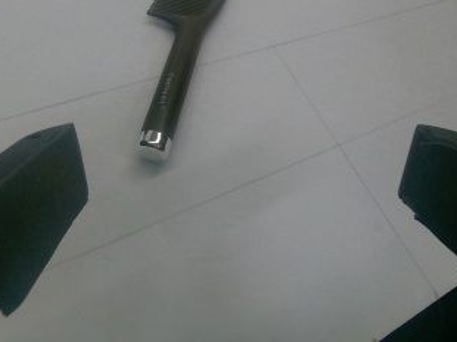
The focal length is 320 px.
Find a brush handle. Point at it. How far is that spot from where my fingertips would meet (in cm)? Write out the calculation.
Where the fingertips would meet: at (236, 151), depth: about 10.8 cm
Brush handle: at (157, 136), depth: about 17.6 cm
Forward = object depth - fingertip depth = 17.6 - 10.8 = 6.8 cm
Right of the fingertips: about -4.1 cm
Down from the fingertips: about -1.1 cm
Straight-line distance = sqrt(forward^2 + right^2 + down^2) = sqrt(6.8^2 + (-4.1)^2 + (-1.1)^2) = 8.0 cm
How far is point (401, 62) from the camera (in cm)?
26.4
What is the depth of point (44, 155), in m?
0.070
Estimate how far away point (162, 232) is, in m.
0.176
